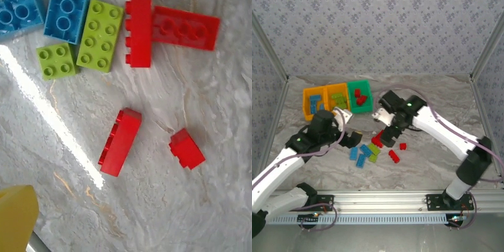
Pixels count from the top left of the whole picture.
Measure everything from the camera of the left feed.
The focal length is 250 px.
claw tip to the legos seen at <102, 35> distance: 17.8 cm
